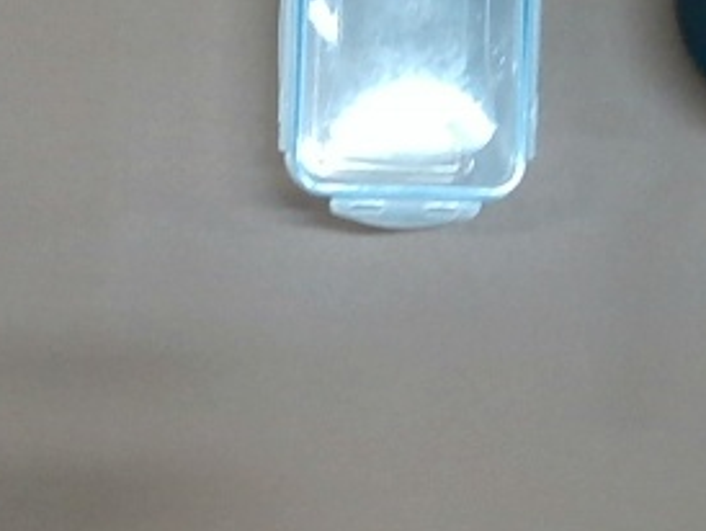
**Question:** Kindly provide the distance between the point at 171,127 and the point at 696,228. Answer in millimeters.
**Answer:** 332 millimeters

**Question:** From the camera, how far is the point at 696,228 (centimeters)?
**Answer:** 64.6 centimeters

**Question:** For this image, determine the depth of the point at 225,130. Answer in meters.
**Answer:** 0.615 meters

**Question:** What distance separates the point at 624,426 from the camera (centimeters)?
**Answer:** 64.3 centimeters

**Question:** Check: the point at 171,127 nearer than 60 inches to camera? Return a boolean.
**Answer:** true

